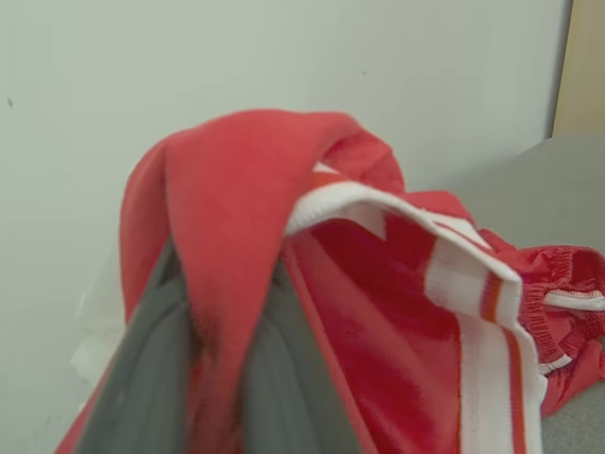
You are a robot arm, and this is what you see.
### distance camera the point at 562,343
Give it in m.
0.496

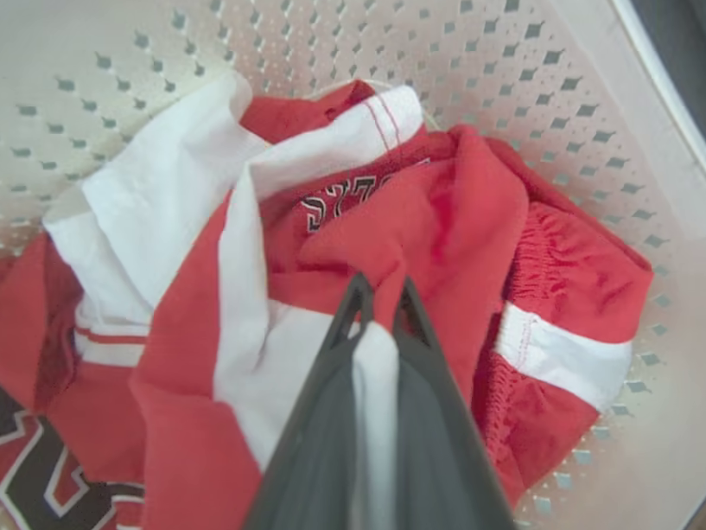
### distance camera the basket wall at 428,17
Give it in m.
0.178

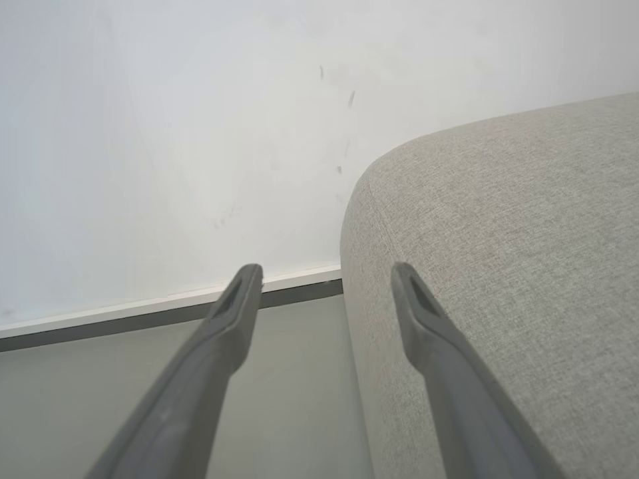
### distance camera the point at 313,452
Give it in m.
0.406

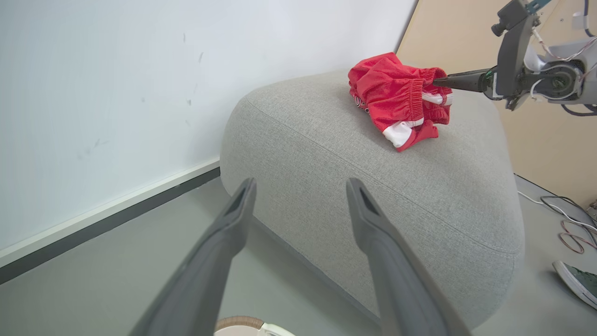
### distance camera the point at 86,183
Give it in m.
0.400

